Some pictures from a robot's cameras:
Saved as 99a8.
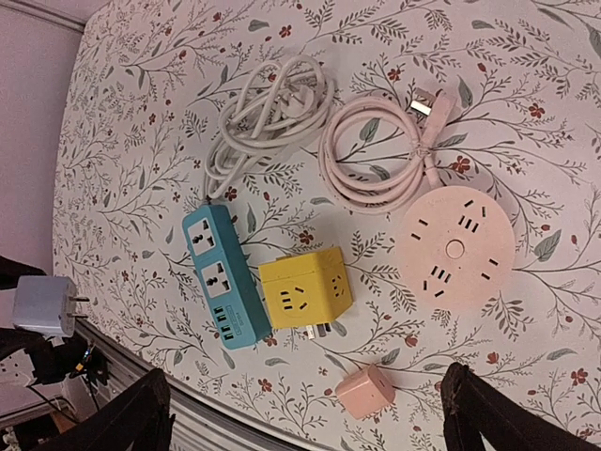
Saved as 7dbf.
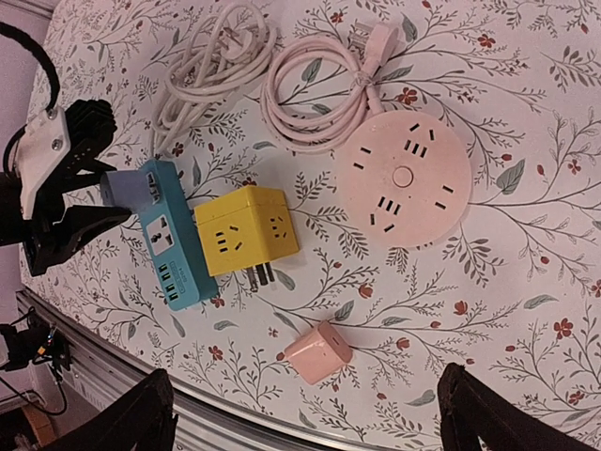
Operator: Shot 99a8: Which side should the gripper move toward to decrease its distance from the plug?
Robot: left
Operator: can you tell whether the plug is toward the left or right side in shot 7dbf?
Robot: left
